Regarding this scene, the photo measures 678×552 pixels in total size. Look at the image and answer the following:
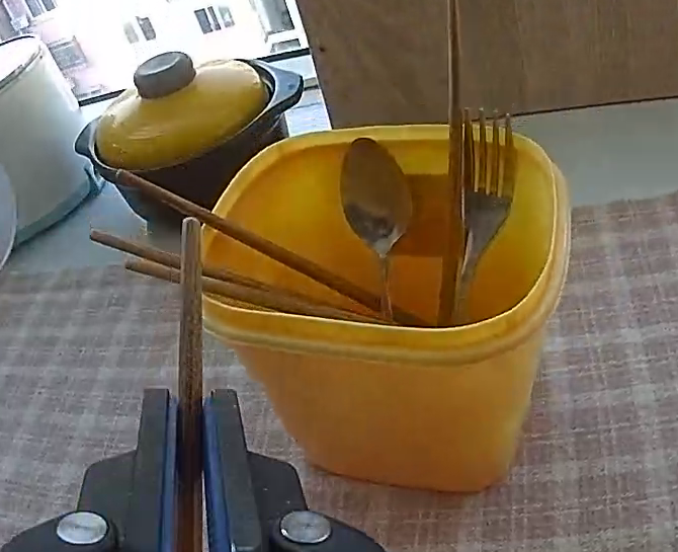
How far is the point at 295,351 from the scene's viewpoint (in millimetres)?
223

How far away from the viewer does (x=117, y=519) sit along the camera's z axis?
0.256 ft

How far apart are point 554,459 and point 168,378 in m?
0.242

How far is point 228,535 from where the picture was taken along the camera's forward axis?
0.251ft

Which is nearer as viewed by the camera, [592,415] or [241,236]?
[241,236]

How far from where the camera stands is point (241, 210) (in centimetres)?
27.7

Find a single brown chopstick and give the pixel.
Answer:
[190,309]

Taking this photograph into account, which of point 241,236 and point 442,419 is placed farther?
point 241,236

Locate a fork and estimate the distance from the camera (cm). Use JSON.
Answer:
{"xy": [484, 187], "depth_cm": 26.8}

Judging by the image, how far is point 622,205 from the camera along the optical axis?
406 mm

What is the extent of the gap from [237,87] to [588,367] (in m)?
0.323

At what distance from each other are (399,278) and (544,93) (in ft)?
0.872

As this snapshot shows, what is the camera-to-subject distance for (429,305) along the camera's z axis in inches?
13.28

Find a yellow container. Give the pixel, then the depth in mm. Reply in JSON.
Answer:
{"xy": [386, 400], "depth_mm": 231}

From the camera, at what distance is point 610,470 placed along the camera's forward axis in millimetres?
285

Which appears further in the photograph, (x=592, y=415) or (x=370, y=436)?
(x=592, y=415)

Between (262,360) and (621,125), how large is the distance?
1.269 feet

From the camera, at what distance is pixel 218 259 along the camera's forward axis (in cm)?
25.9

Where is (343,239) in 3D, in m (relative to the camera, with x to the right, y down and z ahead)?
(0.002, -0.018, 0.320)

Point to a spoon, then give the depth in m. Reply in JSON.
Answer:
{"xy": [377, 198], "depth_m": 0.290}

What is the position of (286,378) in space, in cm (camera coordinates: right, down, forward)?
(-2.0, 4.0, 24.2)
